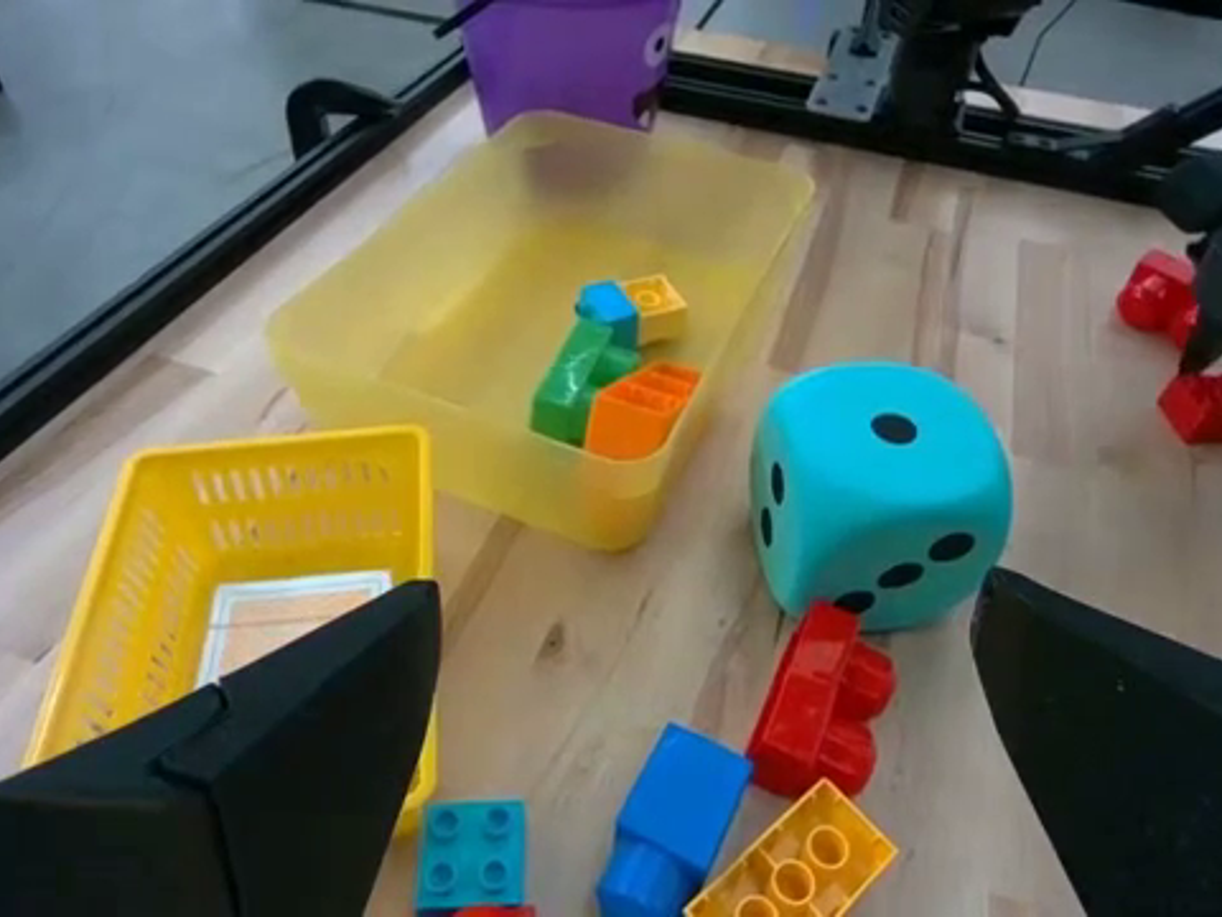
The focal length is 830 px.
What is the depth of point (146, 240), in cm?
215.0
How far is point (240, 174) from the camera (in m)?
2.396
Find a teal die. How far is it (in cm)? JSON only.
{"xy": [877, 454], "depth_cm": 29.5}
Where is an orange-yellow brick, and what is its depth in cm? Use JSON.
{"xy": [821, 854], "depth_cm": 26.5}
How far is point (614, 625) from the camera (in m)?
0.336
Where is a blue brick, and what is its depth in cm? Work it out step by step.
Position in the image: (686, 793)
Opposite edges: (622, 812), (716, 852)
Apparent span = √((716 − 622)² + (852 − 812)²) = 102 px
Physical span ≈ 3.0 cm
Distance from the camera = focal length × physical span ÷ apparent span = 830 × 3.0 ÷ 102 = 24.4 cm
